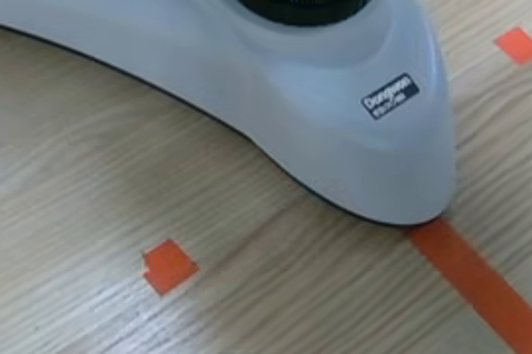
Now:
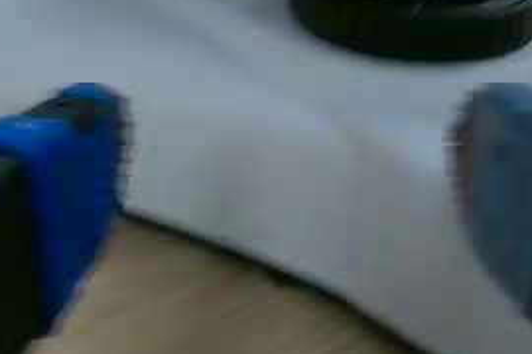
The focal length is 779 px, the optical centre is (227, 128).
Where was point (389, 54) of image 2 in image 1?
[276, 18]
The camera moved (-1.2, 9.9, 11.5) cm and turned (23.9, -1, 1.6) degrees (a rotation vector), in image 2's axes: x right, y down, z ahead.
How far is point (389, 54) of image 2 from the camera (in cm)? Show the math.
In image 1: (276, 18)
Lens distortion: small
Without the rotation = (276, 18) rotated by (-23.9, 1, -1.6) degrees = (293, 348)
Parallax in y = 348 - 54 = 294 px
Pixels from centre = 348 - 128 = 220 px
Depth = (focal length · move down - pixels from centre · move ahead) / parallax = (779 · 9.9 - 220 · 11.5) / 294 = (7712.1 - 2530) / 294 = 5182.1 / 294 = 17.6 cm
